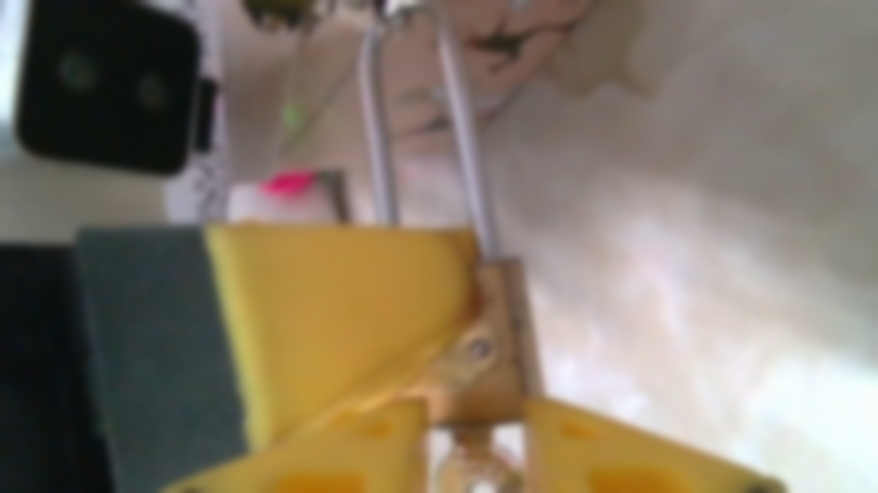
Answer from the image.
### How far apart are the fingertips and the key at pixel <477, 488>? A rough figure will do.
About 1 cm

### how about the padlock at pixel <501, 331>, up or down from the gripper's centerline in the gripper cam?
Up

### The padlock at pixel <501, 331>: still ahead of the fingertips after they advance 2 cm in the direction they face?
Nope

